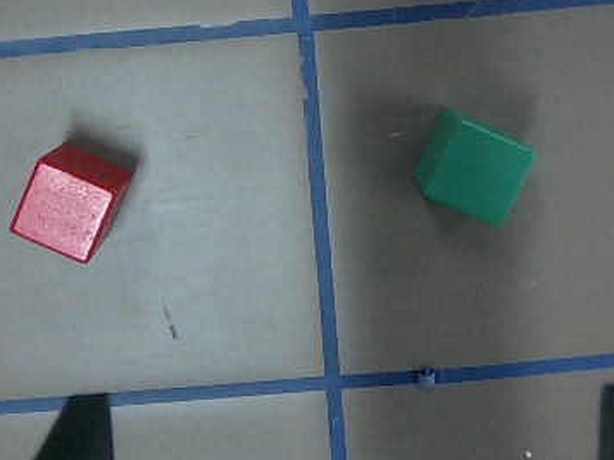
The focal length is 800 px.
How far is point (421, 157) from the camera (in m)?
0.499
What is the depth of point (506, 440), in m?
0.535
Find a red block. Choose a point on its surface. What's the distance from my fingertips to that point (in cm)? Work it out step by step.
Where the fingertips would meet: pixel (349, 406), depth ≈ 16.0 cm
Red block: pixel (73, 195), depth ≈ 45.8 cm
Forward = object depth - fingertip depth = 45.8 - 16.0 = 29.8 cm
Right of the fingertips ≈ -13.5 cm
Down from the fingertips ≈ -1.4 cm
Straight-line distance = sqrt(forward^2 + right^2 + down^2) = sqrt(29.8^2 + (-13.5)^2 + (-1.4)^2) = 32.7 cm
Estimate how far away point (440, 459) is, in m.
0.538
